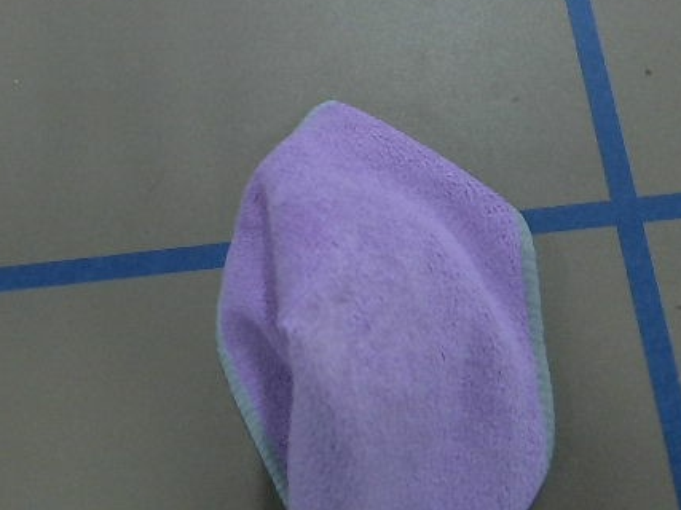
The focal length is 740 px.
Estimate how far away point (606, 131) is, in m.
0.30
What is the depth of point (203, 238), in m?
0.30
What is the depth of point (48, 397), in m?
0.29
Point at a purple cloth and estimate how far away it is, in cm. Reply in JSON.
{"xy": [381, 335], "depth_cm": 21.6}
